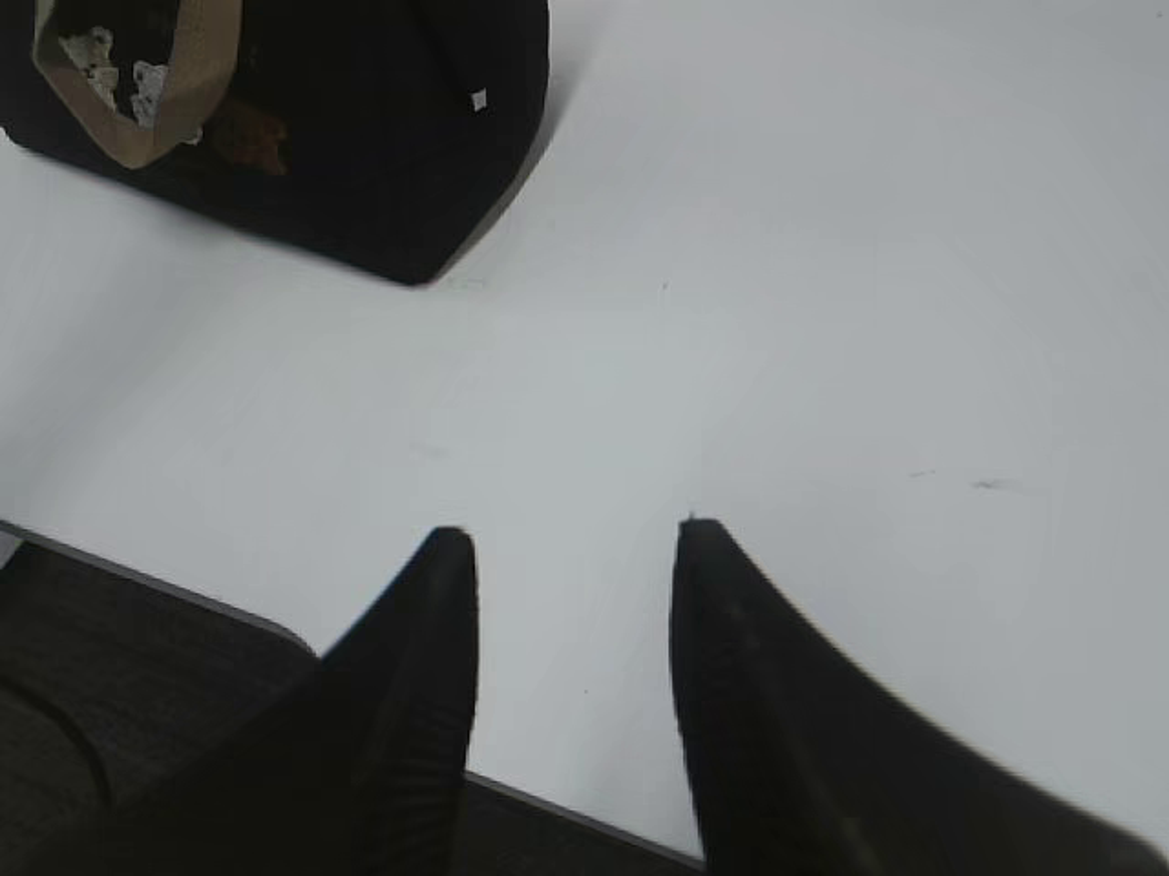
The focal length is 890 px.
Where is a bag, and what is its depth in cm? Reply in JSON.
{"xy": [366, 126], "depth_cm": 38.9}
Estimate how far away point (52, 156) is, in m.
0.477
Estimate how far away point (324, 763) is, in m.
0.067
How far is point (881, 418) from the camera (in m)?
0.402
